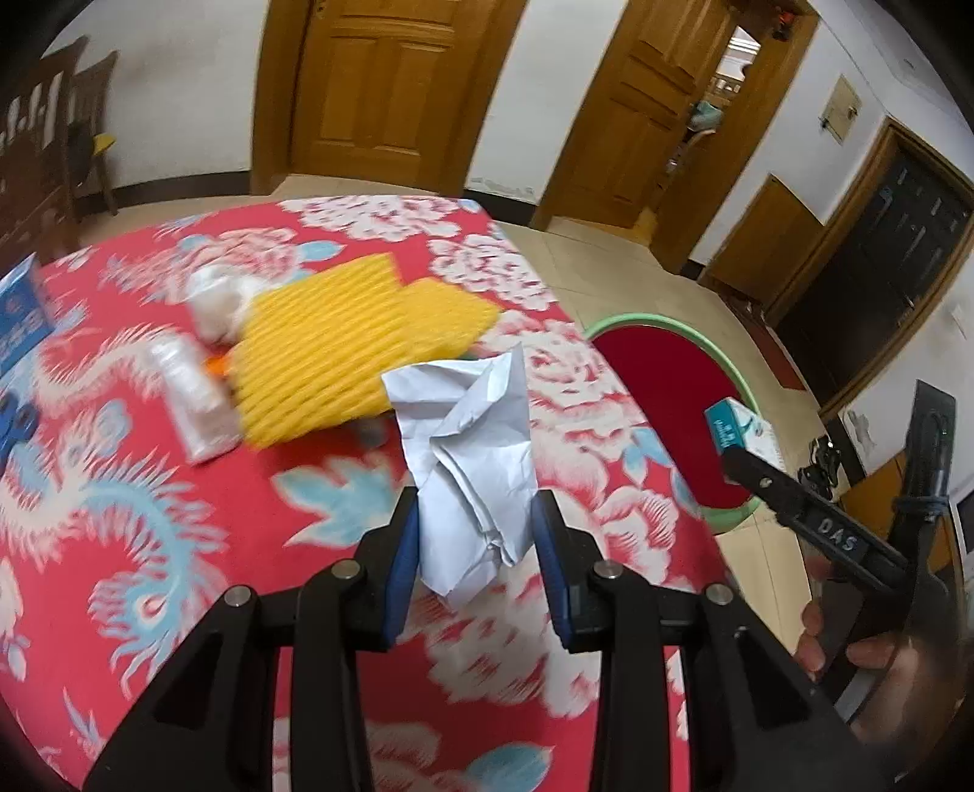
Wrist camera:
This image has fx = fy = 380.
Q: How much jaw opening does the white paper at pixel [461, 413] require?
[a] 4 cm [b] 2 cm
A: a
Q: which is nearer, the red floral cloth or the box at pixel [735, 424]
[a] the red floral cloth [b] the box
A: a
